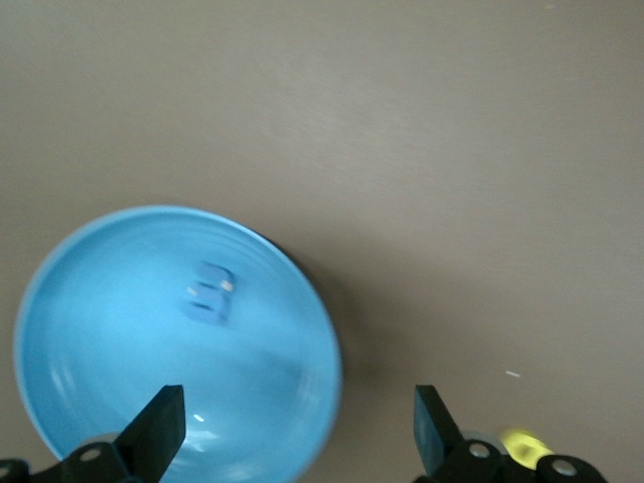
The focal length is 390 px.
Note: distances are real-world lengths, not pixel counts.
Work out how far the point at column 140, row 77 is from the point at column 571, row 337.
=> The distance from the point at column 140, row 77 to the point at column 571, row 337 is 31.4 centimeters.
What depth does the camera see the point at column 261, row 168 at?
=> The range from the camera to the point at column 261, row 168 is 24.0 centimeters.
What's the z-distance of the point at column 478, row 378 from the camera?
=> The point at column 478, row 378 sits 25.2 centimeters from the camera.
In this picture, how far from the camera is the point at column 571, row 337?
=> Along the camera's viewing axis, the point at column 571, row 337 is 24.6 centimeters out.
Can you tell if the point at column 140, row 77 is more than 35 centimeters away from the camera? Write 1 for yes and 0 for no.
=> 0
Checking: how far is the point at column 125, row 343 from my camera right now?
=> The estimated depth of the point at column 125, row 343 from the camera is 25.4 centimeters.
